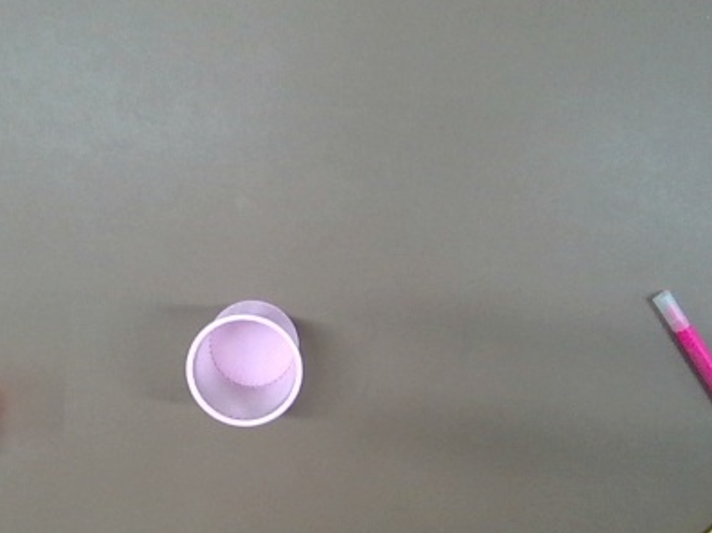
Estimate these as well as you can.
Q1. Could you estimate how far the pink cup near (244, 362) is from the camera? Use meters. Format: JSON
A1. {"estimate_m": 0.615}

Q2. does the pink marker near (696, 353) sit further than 0.3 m away from the lens
Format: JSON
A2. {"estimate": true}

Q3. Any idea how far the pink cup near (244, 362) is from the pink marker near (696, 353)? Use meters. Format: JSON
A3. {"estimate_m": 0.402}

Q4. What is the Euclidean distance between the spot at (271, 346) and the spot at (574, 267)? Use meters. Format: JSON
A4. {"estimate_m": 0.275}

Q5. Estimate the real-world distance between the spot at (689, 191) and the spot at (691, 44). Use meters. Format: JSON
A5. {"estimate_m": 0.120}

